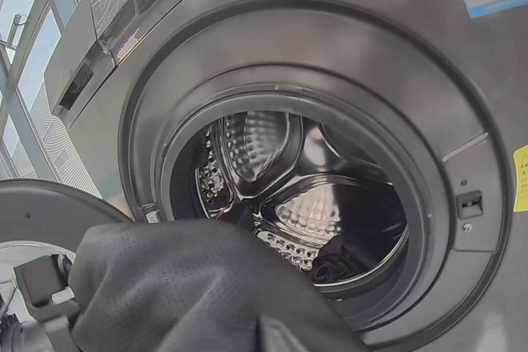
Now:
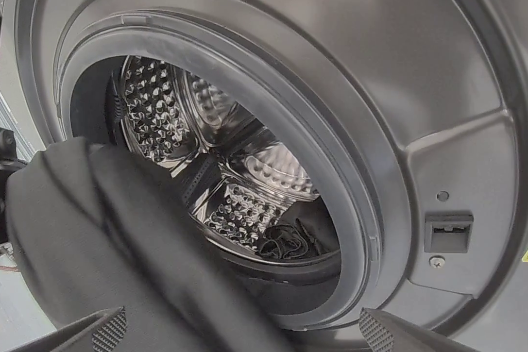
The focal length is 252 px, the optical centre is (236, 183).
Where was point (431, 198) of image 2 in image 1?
[458, 186]
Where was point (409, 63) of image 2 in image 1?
[440, 116]
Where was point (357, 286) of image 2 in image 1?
[419, 264]
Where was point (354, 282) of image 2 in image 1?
[417, 261]
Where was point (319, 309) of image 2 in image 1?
[387, 298]
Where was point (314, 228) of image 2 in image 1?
[356, 252]
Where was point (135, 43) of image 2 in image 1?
[281, 103]
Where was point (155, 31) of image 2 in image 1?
[300, 97]
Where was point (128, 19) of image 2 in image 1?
[277, 87]
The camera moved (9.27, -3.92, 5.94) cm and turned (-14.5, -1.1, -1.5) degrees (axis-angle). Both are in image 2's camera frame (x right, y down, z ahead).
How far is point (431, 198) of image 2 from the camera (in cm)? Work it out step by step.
In image 1: (458, 186)
Lens distortion: too large to triangulate
Depth by eye: about 9.0 cm
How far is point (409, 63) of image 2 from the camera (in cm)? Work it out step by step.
In image 1: (440, 116)
Lens distortion: too large to triangulate
Depth by eye: about 6.6 cm
